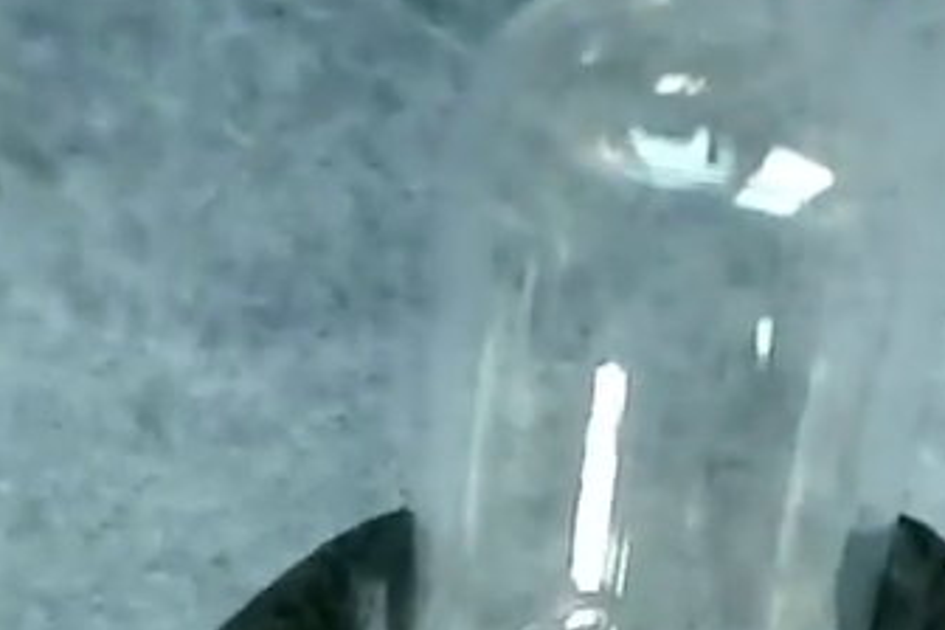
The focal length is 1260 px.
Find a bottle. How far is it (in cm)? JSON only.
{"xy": [687, 277], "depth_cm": 11.9}
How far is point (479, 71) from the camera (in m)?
0.117
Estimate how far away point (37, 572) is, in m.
0.144
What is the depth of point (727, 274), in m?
0.118
